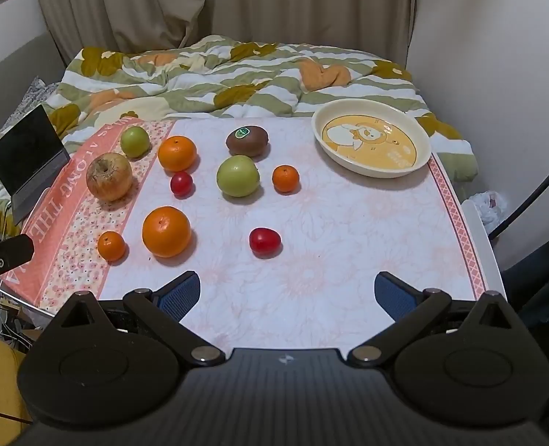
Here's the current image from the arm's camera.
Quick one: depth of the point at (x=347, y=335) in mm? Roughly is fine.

251

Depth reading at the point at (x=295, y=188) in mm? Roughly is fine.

364

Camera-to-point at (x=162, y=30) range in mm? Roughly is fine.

1124

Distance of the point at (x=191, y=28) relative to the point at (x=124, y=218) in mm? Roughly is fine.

1282

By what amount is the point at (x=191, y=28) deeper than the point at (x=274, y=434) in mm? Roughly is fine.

1079

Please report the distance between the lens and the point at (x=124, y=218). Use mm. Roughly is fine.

343

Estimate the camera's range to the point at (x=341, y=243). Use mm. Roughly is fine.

316

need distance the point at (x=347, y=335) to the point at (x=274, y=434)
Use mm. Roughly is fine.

240

